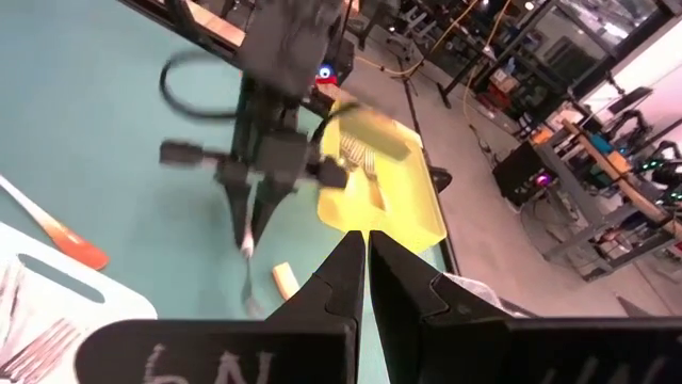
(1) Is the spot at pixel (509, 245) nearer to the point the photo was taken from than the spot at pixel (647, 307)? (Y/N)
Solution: Y
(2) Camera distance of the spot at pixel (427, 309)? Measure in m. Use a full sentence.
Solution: The camera is separated from the spot at pixel (427, 309) by 0.06 m.
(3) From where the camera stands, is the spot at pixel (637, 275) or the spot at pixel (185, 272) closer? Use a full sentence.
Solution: When the spot at pixel (637, 275) and the spot at pixel (185, 272) are compared by distance to the camera, the closer is the spot at pixel (185, 272).
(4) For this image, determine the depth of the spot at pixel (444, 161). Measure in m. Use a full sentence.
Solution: The range from the camera to the spot at pixel (444, 161) is 3.27 m.
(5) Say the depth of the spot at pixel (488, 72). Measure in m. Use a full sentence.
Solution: The camera's distance to the spot at pixel (488, 72) comes out to 4.82 m.
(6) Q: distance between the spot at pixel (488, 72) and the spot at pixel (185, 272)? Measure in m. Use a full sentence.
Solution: The spot at pixel (488, 72) and the spot at pixel (185, 272) sit about 5.31 m from each other.
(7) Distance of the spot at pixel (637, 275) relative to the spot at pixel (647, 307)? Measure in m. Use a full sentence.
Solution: In the real scene, the spot at pixel (647, 307) and the spot at pixel (637, 275) are separated by 0.68 m, point to point.
